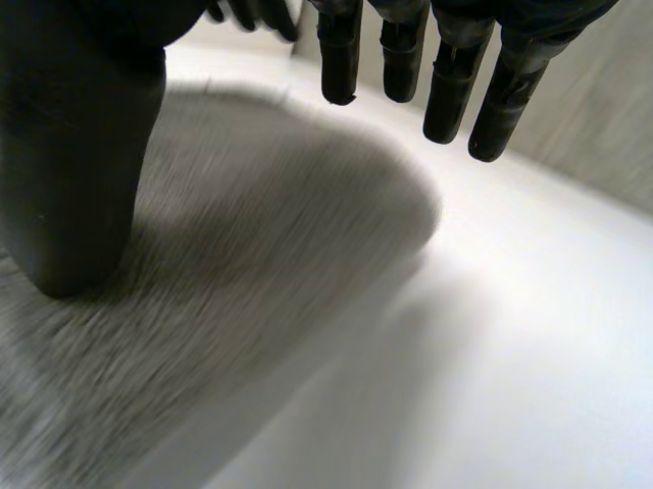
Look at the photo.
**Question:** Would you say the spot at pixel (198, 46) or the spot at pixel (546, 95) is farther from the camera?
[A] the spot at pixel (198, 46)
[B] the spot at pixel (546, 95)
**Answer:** A

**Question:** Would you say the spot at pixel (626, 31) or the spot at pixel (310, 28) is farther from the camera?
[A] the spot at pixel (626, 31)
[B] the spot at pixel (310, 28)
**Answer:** B

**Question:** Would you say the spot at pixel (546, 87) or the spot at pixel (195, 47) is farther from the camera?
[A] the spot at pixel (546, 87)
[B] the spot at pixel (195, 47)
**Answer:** B

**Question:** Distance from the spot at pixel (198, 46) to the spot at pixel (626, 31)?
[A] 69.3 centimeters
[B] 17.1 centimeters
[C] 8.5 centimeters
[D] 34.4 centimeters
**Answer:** A

